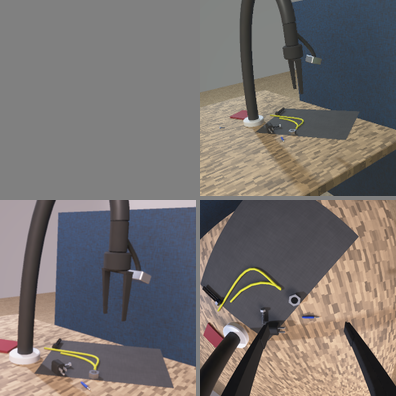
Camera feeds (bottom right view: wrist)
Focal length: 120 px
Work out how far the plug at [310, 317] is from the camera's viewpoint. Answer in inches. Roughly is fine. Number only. 11
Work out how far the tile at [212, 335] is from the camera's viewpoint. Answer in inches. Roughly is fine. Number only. 14
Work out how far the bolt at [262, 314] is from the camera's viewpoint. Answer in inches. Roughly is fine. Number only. 11
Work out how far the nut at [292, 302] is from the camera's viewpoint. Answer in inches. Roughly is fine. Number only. 11
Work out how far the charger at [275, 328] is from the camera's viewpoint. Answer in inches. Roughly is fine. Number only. 11
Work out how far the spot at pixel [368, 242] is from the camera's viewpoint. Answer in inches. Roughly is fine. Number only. 9
